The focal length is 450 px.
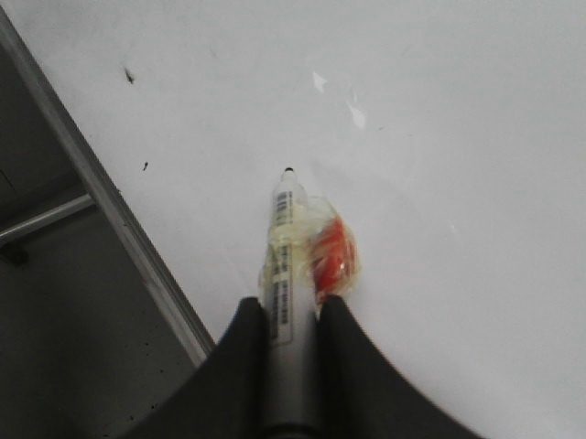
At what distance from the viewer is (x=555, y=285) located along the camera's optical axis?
0.163m

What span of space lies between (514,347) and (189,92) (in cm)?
21.4

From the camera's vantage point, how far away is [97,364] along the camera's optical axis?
3.528ft

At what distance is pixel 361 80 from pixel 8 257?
1257 millimetres

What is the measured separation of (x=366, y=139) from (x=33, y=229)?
123.2 centimetres

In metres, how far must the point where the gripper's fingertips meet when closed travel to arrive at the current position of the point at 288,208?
0.049

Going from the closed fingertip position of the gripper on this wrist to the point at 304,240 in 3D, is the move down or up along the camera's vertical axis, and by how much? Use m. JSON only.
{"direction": "up", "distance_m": 0.022}

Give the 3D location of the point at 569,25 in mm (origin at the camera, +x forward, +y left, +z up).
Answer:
(162, -98, 66)

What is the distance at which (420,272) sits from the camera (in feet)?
0.622

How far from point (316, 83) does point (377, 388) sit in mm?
174

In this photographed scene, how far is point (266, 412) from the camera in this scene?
0.085 m

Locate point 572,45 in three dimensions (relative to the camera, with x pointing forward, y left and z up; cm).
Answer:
(16.1, -9.9, 5.9)

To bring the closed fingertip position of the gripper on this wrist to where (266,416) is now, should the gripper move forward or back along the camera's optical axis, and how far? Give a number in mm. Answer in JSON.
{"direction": "back", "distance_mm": 33}

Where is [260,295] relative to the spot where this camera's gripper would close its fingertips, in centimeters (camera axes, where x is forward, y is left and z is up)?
(0.3, 1.0, 0.9)

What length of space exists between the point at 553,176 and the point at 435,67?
6.4 cm

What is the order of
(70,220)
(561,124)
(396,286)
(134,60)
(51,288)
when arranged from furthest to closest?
(70,220), (51,288), (134,60), (396,286), (561,124)

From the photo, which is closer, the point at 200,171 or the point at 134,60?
the point at 200,171

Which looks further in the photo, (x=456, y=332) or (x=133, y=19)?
(x=133, y=19)

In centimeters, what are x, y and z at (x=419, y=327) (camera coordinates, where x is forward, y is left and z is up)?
(18.9, -5.2, -5.0)

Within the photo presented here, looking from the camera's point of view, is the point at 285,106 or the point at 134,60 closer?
the point at 285,106

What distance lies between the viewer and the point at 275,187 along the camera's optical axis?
0.233 metres

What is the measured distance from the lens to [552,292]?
0.163 m

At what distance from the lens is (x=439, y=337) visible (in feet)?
0.606

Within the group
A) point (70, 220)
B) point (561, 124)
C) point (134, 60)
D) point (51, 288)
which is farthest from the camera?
point (70, 220)

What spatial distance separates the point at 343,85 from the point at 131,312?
108.8 cm

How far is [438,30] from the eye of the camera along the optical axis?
188 millimetres

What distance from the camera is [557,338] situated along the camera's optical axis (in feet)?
0.531
